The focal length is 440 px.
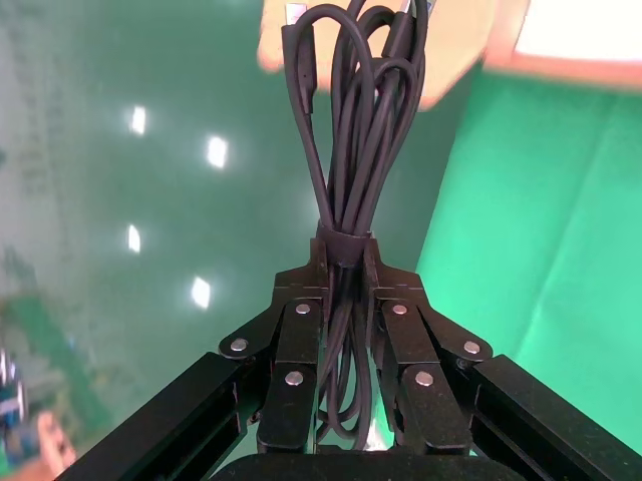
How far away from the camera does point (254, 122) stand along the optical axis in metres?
0.541

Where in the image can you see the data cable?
[350, 151]

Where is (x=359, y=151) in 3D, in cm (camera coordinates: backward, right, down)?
(-14.5, 1.3, -2.9)

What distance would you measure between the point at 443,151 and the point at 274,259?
0.862 feet

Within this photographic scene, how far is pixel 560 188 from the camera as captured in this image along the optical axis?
0.340 meters

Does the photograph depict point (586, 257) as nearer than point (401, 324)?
No

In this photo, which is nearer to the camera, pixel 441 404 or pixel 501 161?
pixel 441 404

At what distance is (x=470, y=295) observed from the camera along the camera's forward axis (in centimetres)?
40.3

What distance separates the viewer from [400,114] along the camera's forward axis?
0.145 meters

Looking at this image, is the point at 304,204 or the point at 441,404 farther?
the point at 304,204

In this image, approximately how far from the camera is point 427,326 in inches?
4.62

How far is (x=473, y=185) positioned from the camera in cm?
38.4

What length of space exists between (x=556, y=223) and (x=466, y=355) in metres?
0.289

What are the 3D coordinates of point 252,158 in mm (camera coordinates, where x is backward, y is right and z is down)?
(-558, -88, -104)

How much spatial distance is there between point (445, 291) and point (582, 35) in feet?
0.764

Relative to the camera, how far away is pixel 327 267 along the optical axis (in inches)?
5.89

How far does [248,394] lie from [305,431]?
0.090 ft

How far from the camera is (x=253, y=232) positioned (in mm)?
584
